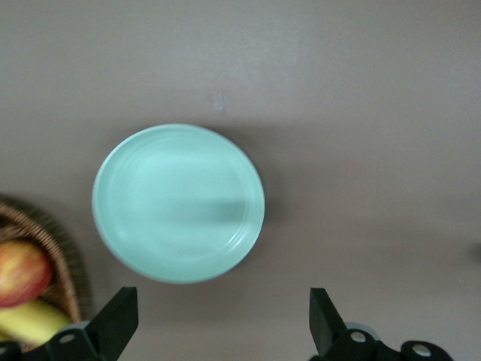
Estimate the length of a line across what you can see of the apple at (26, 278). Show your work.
Physical span ≈ 6.8 cm
Edge pixels: (26, 241), (26, 302)
Apparent span = 302 − 241 = 61 px
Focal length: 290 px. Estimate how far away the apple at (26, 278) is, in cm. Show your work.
Depth = focal length × physical span / apparent span = 290 × 6.8 / 61 = 32.3 cm
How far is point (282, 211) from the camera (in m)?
0.38
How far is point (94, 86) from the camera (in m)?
0.32
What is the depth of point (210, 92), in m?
0.33
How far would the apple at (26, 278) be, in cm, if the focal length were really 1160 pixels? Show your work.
Depth = focal length × physical span / apparent span = 1160 × 6.8 / 61 = 129.3 cm
